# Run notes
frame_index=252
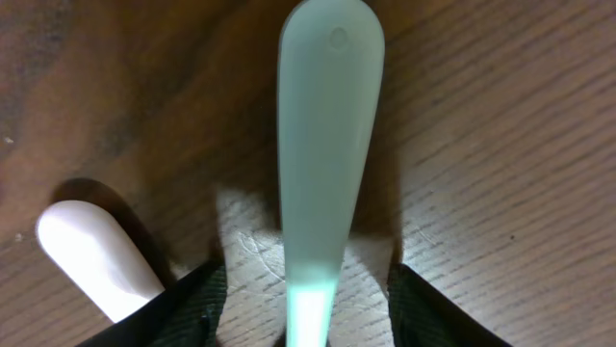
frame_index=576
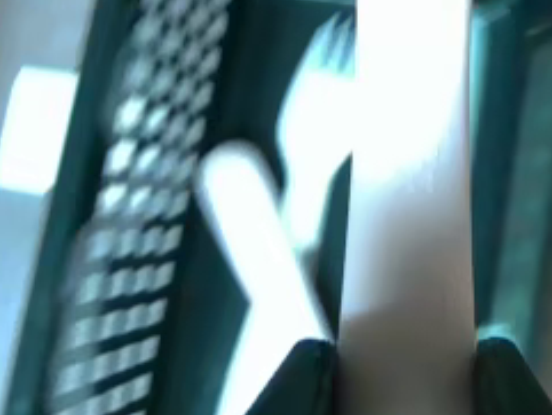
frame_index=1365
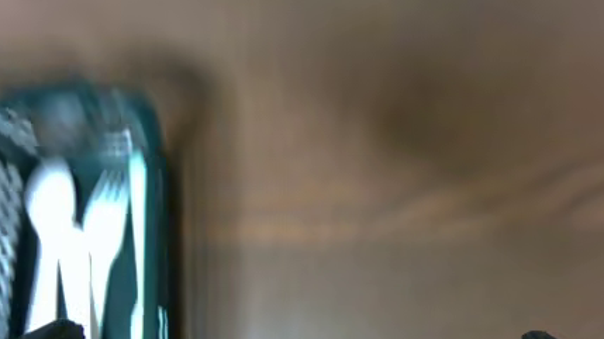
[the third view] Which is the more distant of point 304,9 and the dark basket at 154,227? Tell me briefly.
Comparing point 304,9 with the dark basket at 154,227, the object at greater depth is point 304,9.
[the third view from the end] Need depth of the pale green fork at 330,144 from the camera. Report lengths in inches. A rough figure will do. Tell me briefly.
The pale green fork at 330,144 sits 3 inches from the camera.
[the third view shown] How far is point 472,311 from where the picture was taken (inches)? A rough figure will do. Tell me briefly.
The range from the camera to point 472,311 is 12 inches.
